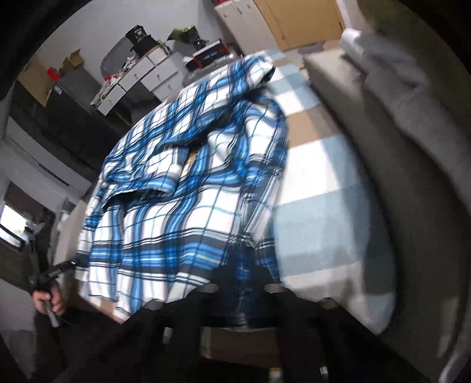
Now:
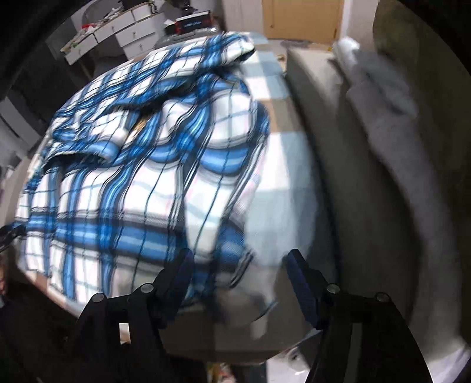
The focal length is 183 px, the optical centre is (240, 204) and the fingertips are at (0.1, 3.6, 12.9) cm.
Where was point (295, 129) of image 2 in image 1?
[333, 133]
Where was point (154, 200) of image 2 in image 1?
[216, 219]
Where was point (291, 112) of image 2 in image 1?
[326, 118]
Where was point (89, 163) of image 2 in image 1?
[150, 198]
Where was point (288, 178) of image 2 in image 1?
[336, 179]
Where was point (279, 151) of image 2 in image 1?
[324, 157]
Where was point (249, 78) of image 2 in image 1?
[279, 96]
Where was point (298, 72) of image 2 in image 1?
[319, 77]
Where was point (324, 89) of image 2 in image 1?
[345, 86]
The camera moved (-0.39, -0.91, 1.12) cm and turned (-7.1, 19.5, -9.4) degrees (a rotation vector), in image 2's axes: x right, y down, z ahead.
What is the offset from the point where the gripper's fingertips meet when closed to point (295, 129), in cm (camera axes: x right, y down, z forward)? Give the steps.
Same point in image 1: (333, 133)
Lens distortion: too large to triangulate
Depth by eye: about 18.2 cm
Right of the camera: about 6.0 cm
Down from the camera: about -8.2 cm
Offset = (right, down, depth) - fingertips = (6.0, -8.2, 18.2) - (0.1, 3.6, 12.9) = (5.9, -11.8, 5.3) cm
Between the fingers? no
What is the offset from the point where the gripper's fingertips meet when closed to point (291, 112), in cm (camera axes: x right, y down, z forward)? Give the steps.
Same point in image 1: (326, 118)
Lens distortion: too large to triangulate
Depth by eye: about 19.2 cm
Right of the camera: about 6.1 cm
Down from the camera: about -10.9 cm
Offset = (right, down, depth) - fingertips = (6.1, -10.9, 19.2) - (0.1, 3.6, 12.9) = (6.0, -14.5, 6.3) cm
Between the fingers? no
